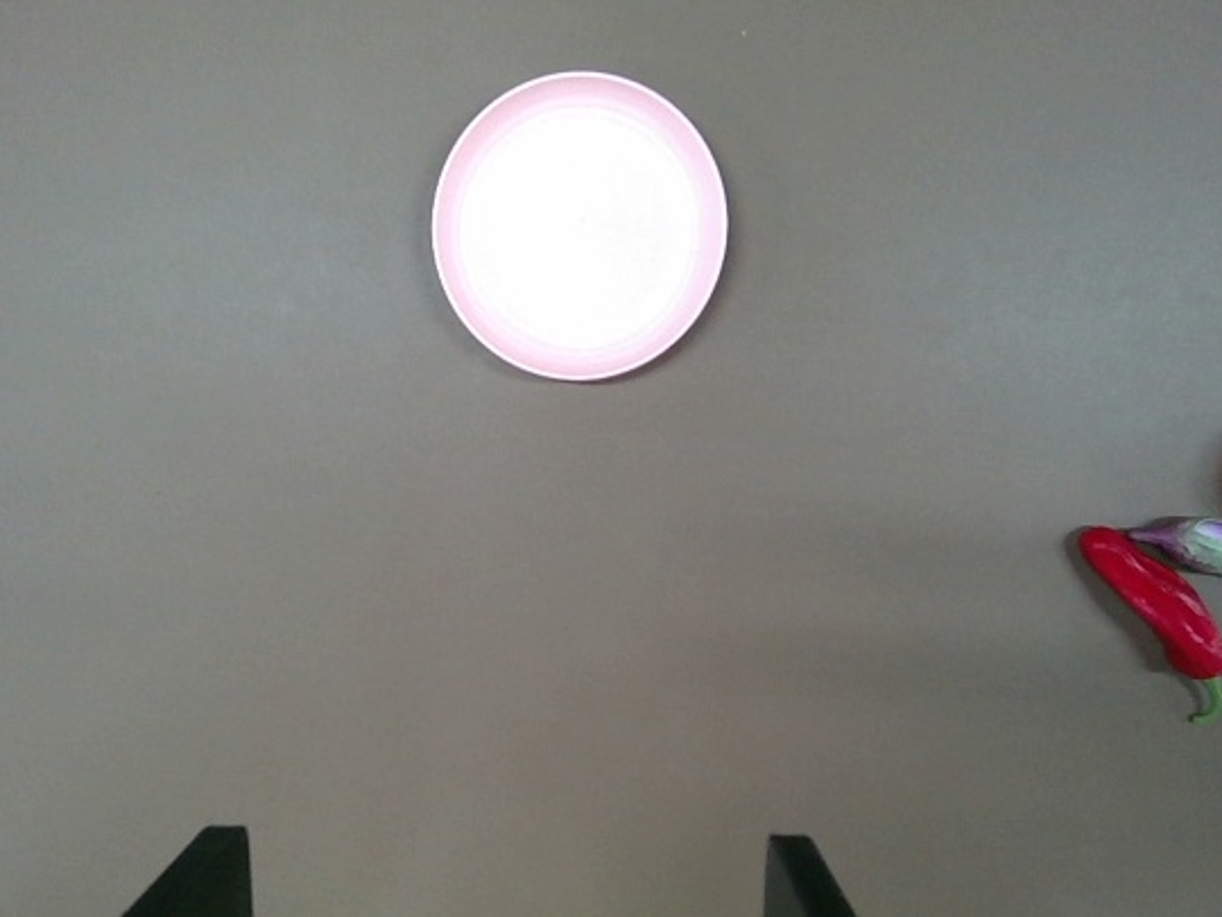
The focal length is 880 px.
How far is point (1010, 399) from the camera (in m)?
0.62
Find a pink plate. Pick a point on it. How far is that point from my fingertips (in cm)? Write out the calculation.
Where the fingertips would meet: pixel (508, 885), depth ≈ 16.4 cm
Pink plate: pixel (580, 220), depth ≈ 60.7 cm
Ahead = object depth - fingertip depth = 60.7 - 16.4 = 44.3 cm
Right of the fingertips ≈ 2.2 cm
Down from the fingertips ≈ -29.3 cm
Total distance = √(ahead² + right² + down²) = √(44.3² + 2.2² + (-29.3)²) = 53.2 cm
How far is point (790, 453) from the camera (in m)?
0.63
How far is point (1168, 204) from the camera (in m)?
0.59
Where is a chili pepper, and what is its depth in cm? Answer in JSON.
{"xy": [1157, 594], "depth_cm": 60.5}
